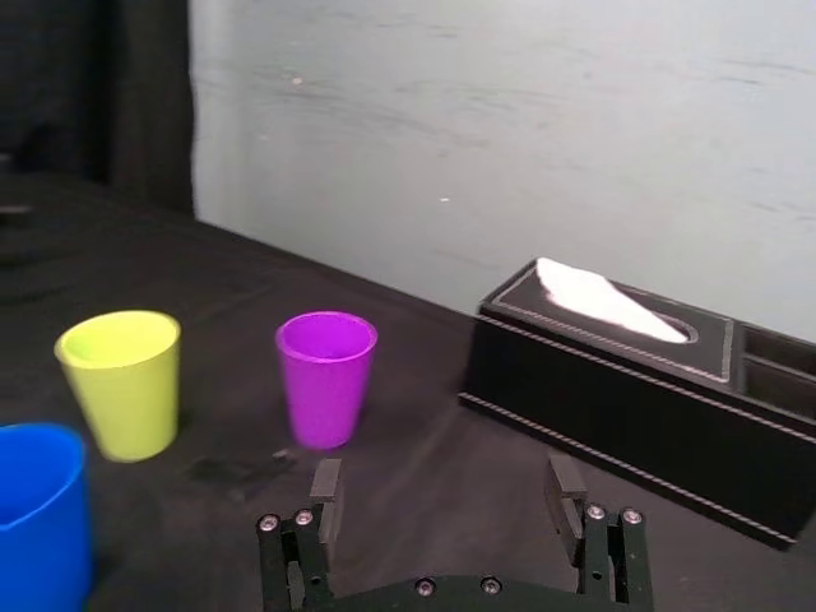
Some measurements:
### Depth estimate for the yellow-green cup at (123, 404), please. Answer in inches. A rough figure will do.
12 in

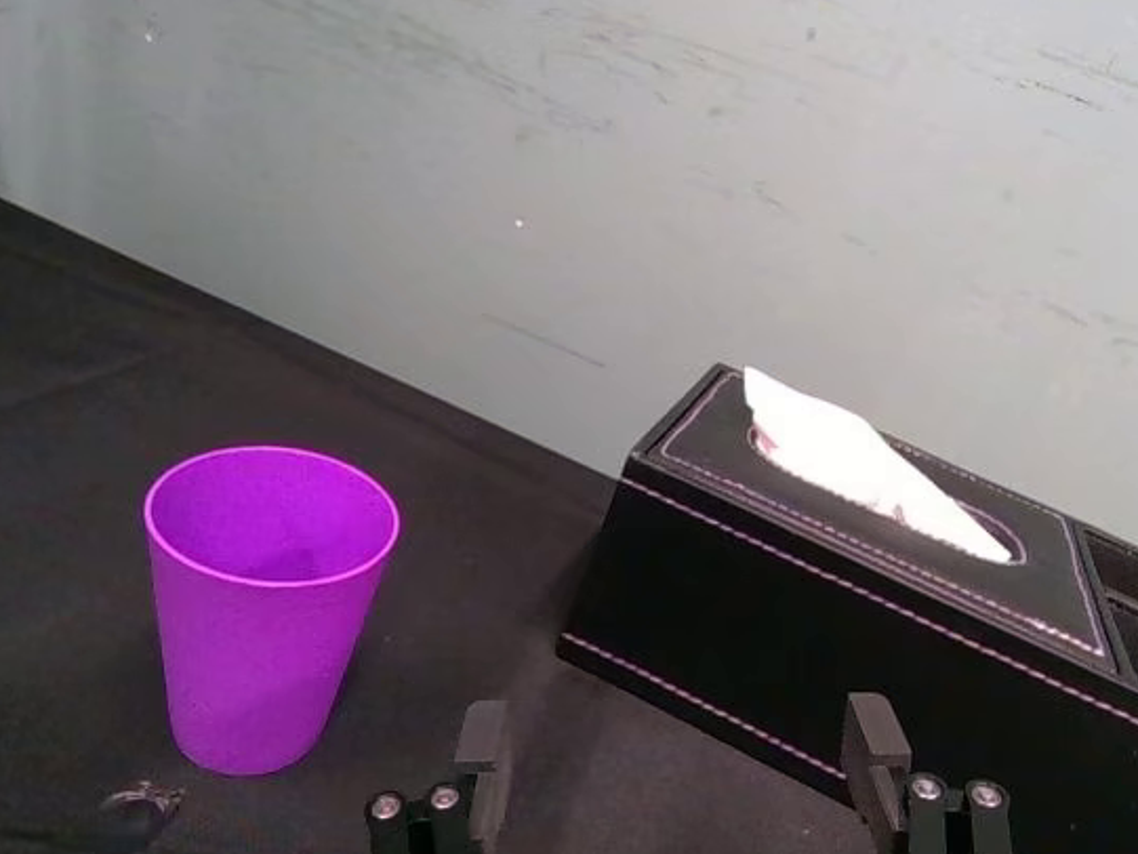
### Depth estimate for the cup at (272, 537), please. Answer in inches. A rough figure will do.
10 in

